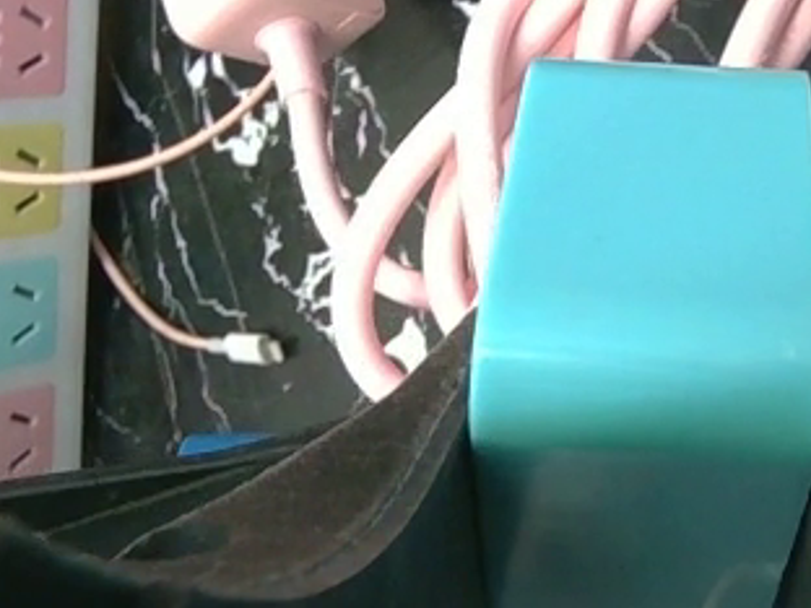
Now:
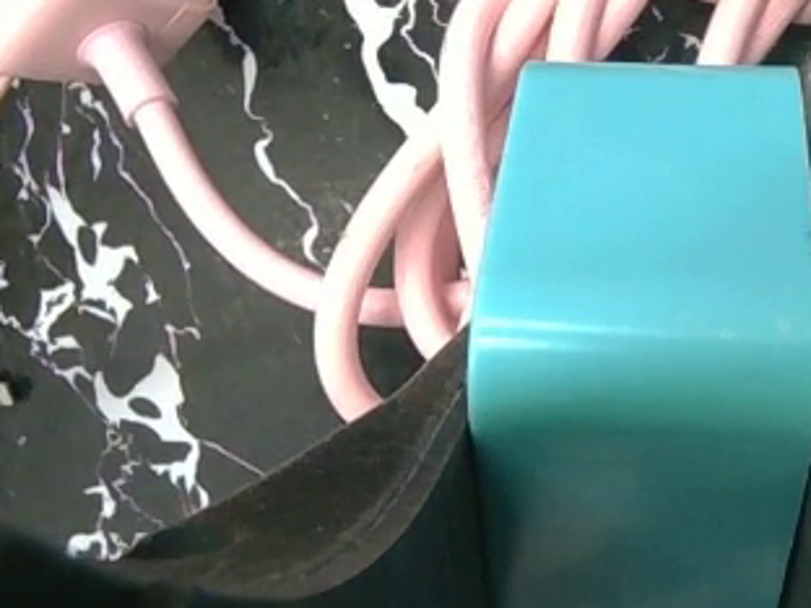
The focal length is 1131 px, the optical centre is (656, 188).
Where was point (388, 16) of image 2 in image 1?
hidden
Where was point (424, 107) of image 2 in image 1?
hidden
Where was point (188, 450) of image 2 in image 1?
hidden
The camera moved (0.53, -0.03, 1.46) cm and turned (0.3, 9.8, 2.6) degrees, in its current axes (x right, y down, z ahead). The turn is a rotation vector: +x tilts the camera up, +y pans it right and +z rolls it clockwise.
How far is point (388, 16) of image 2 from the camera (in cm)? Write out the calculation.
Match in image 1: hidden, so can't triangulate
Estimated depth ~ 24.5 cm
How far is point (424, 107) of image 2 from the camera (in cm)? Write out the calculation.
Match in image 1: hidden, so can't triangulate
Estimated depth ~ 24.3 cm
